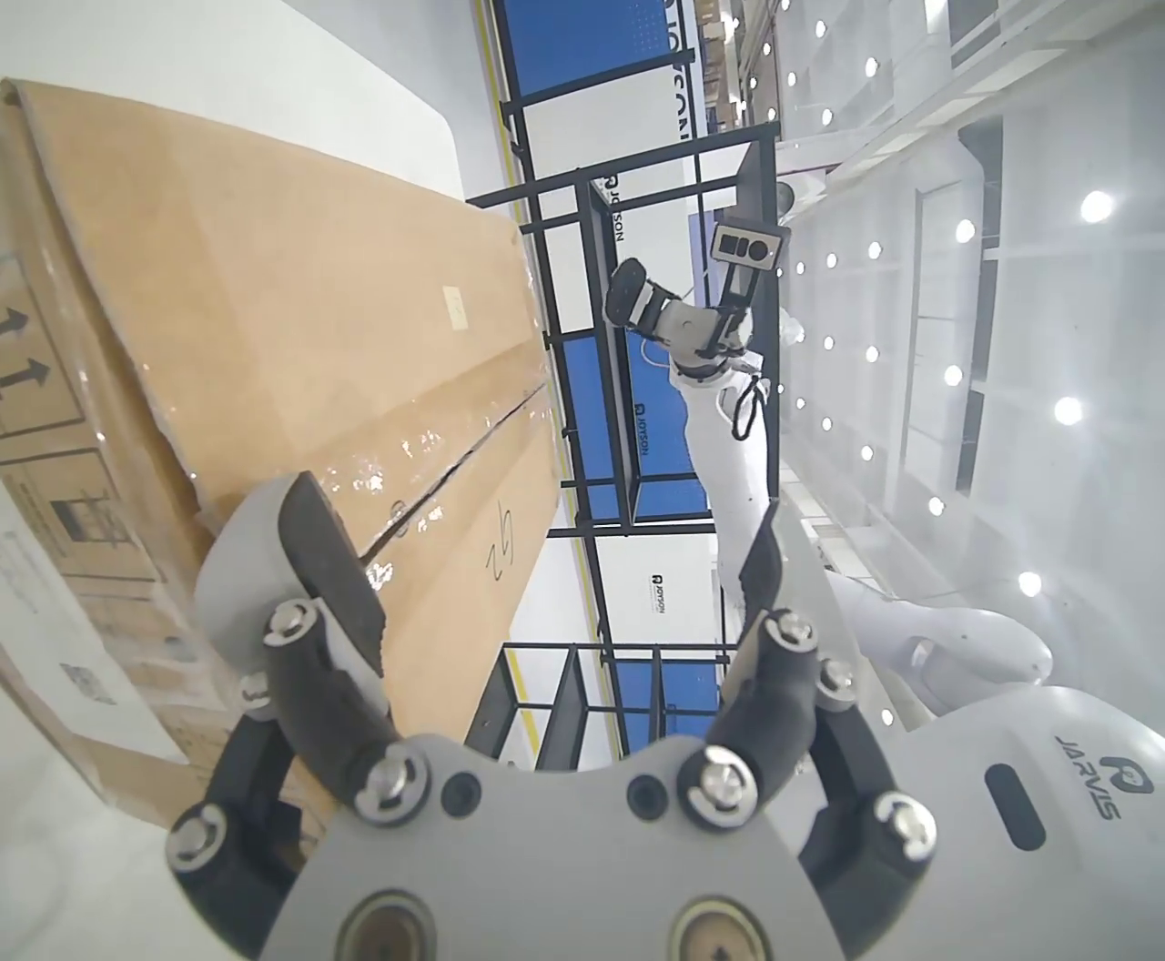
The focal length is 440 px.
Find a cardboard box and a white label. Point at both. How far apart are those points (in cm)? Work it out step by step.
Cardboard box: pixel (224, 308), depth ≈ 9.6 cm
White label: pixel (455, 305), depth ≈ 21.6 cm
Difference across the image ≈ 5.7 cm
Depth difference = 21.6 - 9.6 = 12.0 cm
Straight-line distance = √(difference across the image² + depth difference²) = √(5.7² + 12.0²) = 13.3 cm
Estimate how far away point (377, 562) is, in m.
0.14
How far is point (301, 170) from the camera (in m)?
0.12
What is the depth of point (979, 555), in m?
4.12
